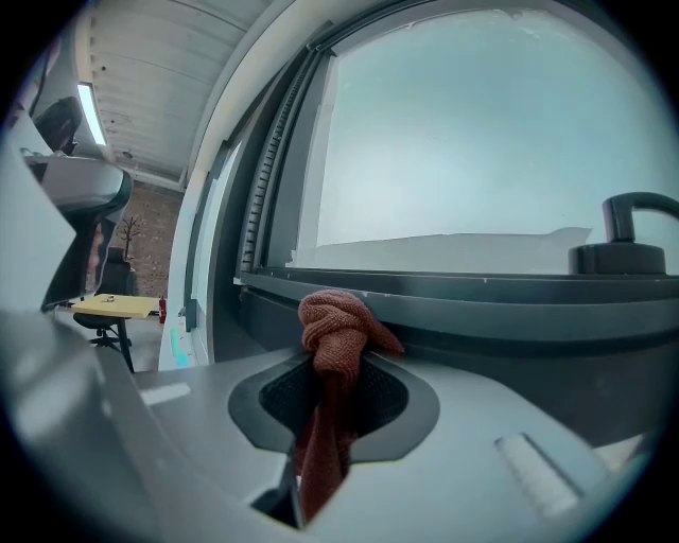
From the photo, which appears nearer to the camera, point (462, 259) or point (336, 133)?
point (462, 259)

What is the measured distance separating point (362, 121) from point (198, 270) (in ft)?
6.022

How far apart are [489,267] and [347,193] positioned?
0.189m

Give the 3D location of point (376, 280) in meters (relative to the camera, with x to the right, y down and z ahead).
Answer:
(0.024, 0.010, 0.107)

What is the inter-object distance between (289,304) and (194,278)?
1907 mm

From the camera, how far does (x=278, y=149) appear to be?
0.236 meters

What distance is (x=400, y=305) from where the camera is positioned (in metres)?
0.075

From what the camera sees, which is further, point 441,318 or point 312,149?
point 312,149

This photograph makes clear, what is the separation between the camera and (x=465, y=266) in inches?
4.74

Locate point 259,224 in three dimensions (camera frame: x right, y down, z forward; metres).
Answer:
(-0.122, -0.064, 0.223)

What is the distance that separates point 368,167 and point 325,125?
0.190 meters

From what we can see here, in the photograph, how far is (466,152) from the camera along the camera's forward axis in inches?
4.76

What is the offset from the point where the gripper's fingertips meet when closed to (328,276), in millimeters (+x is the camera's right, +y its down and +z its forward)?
(-3, -45, 28)

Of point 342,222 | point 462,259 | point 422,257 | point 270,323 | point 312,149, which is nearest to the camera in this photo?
point 462,259

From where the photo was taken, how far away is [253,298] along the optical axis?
20.6 centimetres

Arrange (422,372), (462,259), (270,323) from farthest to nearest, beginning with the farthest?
1. (270,323)
2. (462,259)
3. (422,372)

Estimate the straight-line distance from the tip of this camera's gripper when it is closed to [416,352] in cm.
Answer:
5.7

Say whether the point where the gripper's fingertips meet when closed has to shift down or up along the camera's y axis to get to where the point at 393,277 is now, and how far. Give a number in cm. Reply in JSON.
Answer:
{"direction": "up", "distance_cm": 4.6}

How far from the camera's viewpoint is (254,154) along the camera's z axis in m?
0.234

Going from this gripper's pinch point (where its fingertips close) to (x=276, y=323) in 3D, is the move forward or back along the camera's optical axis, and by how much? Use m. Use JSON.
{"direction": "forward", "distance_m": 0.056}

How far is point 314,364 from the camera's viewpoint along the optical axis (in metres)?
0.080

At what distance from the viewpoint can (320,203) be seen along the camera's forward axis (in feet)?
0.803

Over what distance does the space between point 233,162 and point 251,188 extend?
0.118 m

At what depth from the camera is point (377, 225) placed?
0.591ft

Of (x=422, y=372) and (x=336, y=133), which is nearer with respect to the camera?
(x=422, y=372)

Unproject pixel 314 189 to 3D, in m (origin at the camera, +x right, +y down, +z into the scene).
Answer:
(-0.045, -0.133, 0.260)

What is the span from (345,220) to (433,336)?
6.83 inches
